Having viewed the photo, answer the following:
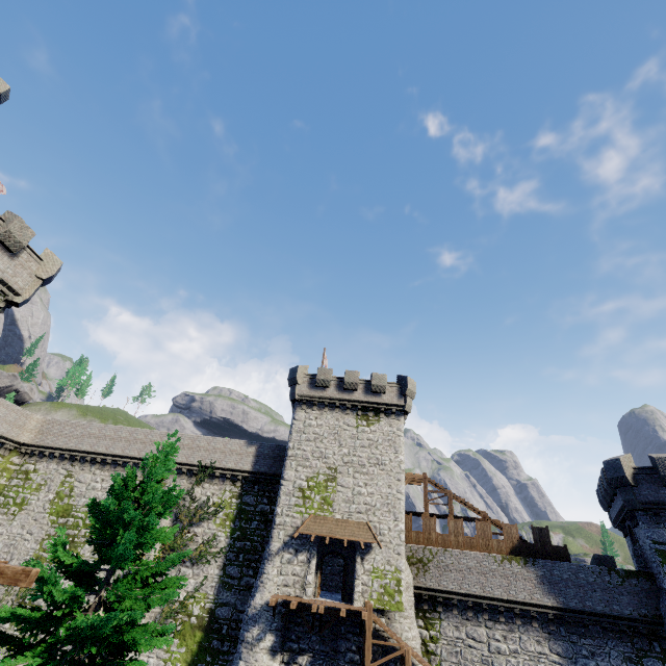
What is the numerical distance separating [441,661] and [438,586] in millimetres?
4074

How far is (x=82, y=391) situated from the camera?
253 ft

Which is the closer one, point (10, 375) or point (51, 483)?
point (51, 483)

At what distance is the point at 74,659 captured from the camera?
8.50 meters

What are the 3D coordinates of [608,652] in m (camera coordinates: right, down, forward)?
(17.10, 19.88, 20.69)

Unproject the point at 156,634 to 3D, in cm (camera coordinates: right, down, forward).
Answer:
(-480, 821, 907)

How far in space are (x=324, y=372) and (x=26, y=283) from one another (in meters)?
22.2

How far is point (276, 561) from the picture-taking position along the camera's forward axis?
2359 cm

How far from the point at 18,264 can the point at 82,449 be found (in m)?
18.0

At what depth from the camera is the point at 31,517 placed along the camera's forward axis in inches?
1090

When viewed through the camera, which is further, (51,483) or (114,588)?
(51,483)

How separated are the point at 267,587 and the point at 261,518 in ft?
18.4

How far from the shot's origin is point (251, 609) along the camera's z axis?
22062 millimetres

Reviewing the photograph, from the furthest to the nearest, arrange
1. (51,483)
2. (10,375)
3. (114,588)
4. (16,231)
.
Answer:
(10,375) > (51,483) > (16,231) > (114,588)

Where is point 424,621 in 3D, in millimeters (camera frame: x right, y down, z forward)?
(6469, 20514, 23656)

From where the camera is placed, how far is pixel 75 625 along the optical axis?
819 centimetres

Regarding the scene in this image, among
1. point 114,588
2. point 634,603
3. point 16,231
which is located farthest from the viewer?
point 634,603

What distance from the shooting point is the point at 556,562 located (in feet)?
76.4

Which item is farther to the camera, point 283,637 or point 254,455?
point 254,455

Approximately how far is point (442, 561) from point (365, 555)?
6.09m

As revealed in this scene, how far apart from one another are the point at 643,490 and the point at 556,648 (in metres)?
11.7

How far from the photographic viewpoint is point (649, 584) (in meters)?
21.6

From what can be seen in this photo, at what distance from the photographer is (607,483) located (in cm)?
2523
